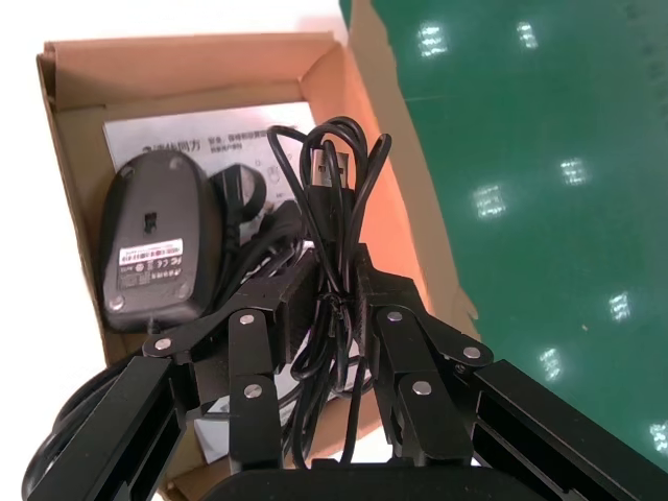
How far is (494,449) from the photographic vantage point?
0.094 m

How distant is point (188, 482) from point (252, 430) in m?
0.208

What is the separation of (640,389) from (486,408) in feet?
2.130

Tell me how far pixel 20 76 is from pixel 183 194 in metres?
0.118

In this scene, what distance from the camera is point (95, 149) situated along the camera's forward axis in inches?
10.00

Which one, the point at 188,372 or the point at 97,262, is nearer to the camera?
the point at 188,372

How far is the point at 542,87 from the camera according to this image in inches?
22.88

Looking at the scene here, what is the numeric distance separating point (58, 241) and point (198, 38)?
0.448 ft

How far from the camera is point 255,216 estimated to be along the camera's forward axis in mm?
282

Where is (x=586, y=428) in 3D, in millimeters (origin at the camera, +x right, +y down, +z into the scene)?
(44, 31, 81)

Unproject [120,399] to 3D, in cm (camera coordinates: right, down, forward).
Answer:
(-4.0, 2.8, 8.2)

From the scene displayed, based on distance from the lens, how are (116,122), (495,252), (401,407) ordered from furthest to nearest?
(495,252) → (116,122) → (401,407)

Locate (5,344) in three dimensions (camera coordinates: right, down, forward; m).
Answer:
(-0.167, 0.048, 0.219)

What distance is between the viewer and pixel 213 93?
0.993ft

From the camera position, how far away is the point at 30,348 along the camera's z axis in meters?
0.225

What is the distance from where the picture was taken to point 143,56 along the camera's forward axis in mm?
238

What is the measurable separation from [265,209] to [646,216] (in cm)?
64.6

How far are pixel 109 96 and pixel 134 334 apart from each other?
0.451ft

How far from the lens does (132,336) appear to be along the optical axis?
0.238m

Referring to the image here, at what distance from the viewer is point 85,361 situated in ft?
0.782

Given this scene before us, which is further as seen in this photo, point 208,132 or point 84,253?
point 208,132

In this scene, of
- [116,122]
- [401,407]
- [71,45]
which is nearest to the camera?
[401,407]

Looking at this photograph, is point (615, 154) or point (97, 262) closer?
point (97, 262)
